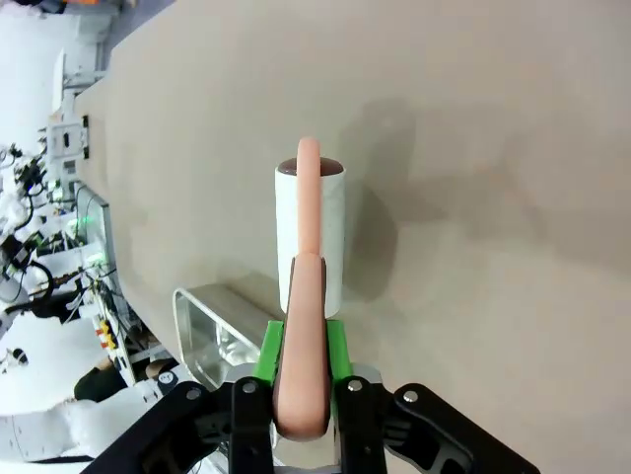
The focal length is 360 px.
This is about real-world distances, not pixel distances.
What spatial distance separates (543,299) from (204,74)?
38.1cm

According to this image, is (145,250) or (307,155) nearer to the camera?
(307,155)

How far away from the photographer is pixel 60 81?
2.785 m

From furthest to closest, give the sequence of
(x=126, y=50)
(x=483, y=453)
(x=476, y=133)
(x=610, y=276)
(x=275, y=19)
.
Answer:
(x=126, y=50), (x=275, y=19), (x=476, y=133), (x=610, y=276), (x=483, y=453)

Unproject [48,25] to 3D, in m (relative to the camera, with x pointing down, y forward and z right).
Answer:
(-2.548, 2.784, -3.132)

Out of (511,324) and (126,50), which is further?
(126,50)

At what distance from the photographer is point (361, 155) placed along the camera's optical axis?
0.789 feet

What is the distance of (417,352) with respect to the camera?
0.241 metres

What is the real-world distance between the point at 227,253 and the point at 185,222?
10.2 cm

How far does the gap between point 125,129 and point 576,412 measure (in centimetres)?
72.9

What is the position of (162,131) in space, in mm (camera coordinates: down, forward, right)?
(-156, 459, -217)

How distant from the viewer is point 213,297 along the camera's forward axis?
1.220ft

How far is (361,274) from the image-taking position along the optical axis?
10.37 inches

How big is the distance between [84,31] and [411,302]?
4.872 m

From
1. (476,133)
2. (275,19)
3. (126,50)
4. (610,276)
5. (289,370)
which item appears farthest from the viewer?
(126,50)

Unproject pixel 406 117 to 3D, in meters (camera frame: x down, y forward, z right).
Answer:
(-0.078, 0.210, 0.056)

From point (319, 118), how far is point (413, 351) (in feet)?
0.604

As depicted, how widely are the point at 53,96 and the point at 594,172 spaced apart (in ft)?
15.222

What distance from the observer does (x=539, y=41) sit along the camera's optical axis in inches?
5.57

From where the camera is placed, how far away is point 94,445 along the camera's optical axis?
0.573 metres

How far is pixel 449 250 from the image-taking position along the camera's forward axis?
0.210 m

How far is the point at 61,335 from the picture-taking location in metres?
3.044
